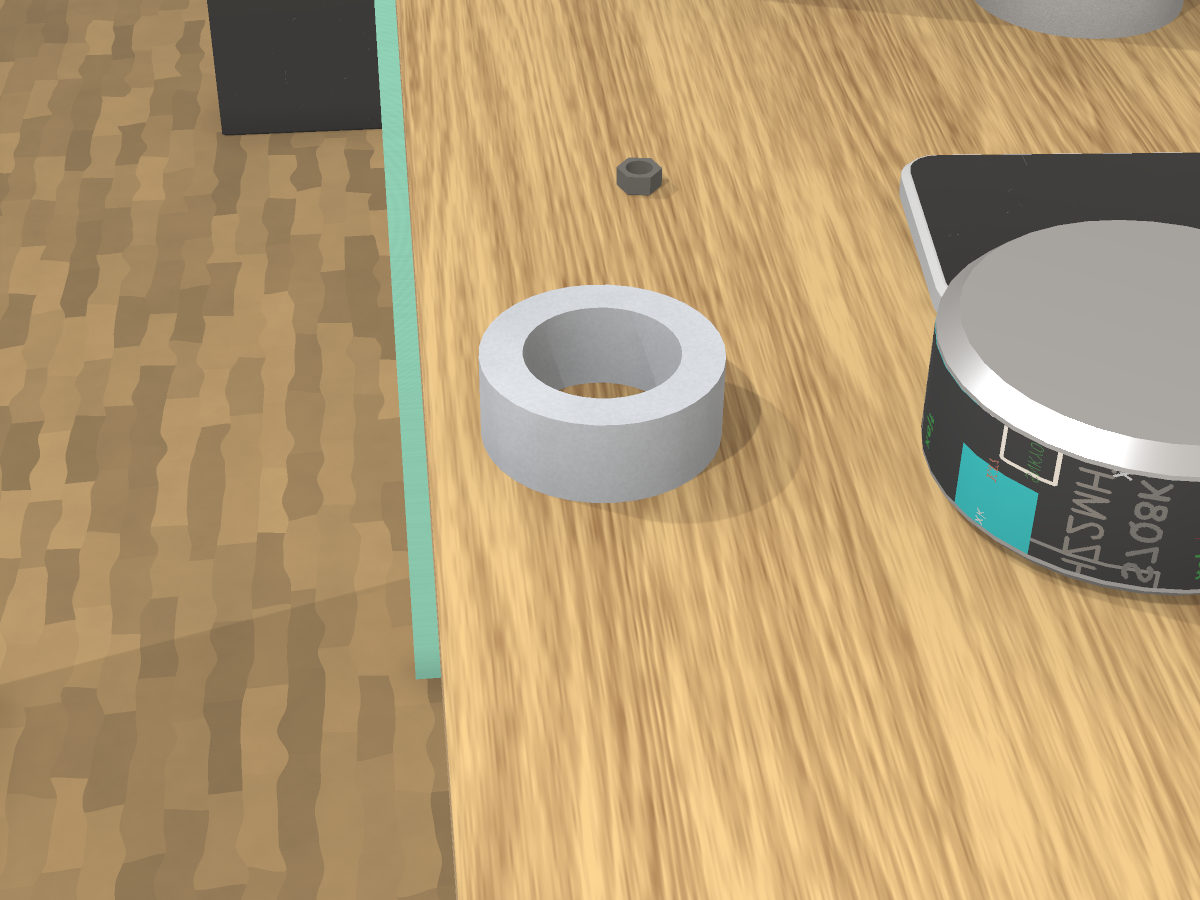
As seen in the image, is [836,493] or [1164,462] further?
[836,493]

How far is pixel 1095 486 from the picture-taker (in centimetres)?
36.4

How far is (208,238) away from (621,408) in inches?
76.05

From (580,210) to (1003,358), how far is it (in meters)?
0.141

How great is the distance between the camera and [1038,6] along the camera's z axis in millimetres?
564

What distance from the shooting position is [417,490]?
1.584m

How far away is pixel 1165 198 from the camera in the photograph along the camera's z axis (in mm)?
480

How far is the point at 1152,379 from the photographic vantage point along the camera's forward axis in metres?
0.374

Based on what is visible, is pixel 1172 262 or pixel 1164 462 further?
pixel 1172 262

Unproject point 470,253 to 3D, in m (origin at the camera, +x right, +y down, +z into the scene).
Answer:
(-0.030, -0.046, 0.472)

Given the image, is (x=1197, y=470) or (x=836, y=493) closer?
(x=1197, y=470)

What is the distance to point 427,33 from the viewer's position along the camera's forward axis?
563 millimetres

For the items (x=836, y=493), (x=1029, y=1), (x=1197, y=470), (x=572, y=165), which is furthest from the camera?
(x=1029, y=1)

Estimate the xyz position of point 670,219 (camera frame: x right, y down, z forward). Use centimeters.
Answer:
(1.7, -5.5, 48.6)

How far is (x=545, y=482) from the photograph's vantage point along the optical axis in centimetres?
40.0

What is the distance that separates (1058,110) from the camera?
53.1 centimetres

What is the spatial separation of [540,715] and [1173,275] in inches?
6.13

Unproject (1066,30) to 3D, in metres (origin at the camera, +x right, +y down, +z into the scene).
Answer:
(0.129, -0.116, 0.565)

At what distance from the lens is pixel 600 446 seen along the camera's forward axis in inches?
15.40

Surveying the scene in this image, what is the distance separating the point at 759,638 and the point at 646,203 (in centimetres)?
15.5

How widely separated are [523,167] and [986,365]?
165mm

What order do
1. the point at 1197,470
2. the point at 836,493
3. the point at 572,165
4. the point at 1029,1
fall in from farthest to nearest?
1. the point at 1029,1
2. the point at 572,165
3. the point at 836,493
4. the point at 1197,470

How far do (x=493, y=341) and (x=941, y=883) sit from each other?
14.6 centimetres
